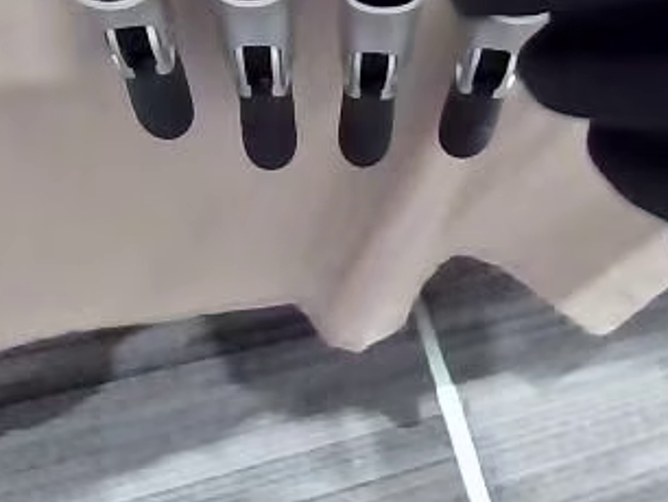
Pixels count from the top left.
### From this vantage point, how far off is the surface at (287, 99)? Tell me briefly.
Depth: 0.158 metres.

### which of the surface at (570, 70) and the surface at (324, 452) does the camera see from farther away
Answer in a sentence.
The surface at (324, 452) is deeper.

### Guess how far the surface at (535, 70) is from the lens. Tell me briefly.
Somewhere near 0.072 metres.

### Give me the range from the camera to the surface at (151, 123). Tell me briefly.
Depth: 0.149 metres.

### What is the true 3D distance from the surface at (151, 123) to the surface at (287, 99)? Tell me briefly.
About 0.031 metres.

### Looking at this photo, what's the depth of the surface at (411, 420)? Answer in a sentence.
That's 0.575 metres.

